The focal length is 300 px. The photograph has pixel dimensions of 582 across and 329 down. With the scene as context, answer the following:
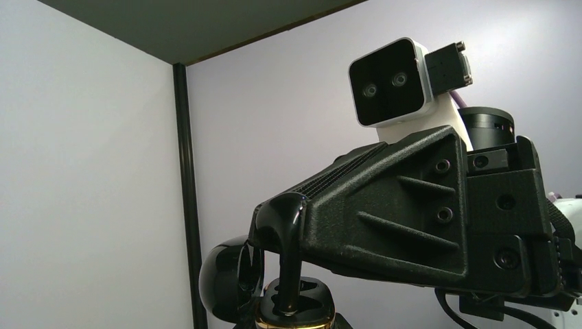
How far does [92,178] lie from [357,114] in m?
0.682

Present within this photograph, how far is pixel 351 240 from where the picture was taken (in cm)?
8.5

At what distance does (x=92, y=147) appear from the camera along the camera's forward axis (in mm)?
665

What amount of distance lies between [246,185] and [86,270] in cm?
41.4

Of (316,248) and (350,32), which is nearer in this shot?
(316,248)

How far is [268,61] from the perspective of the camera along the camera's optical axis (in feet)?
2.761

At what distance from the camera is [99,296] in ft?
2.084

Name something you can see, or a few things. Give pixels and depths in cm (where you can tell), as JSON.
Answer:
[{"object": "glossy black earbud", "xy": [285, 219], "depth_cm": 7.8}, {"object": "charging case", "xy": [302, 305]}]

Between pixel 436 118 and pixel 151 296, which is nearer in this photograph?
pixel 436 118

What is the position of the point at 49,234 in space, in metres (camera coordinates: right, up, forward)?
(-0.466, -0.130, 0.565)

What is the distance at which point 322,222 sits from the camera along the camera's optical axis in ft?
0.258

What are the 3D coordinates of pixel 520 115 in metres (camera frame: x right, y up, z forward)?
(0.458, 0.104, 0.596)

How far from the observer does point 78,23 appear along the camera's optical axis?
0.672 meters

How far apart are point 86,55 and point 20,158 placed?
278 mm

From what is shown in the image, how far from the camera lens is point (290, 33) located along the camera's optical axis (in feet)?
2.690

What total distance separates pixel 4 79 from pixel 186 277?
0.624 m

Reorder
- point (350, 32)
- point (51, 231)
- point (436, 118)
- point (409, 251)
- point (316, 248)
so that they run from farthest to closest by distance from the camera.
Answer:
point (350, 32), point (51, 231), point (436, 118), point (409, 251), point (316, 248)

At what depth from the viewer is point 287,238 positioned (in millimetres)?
76
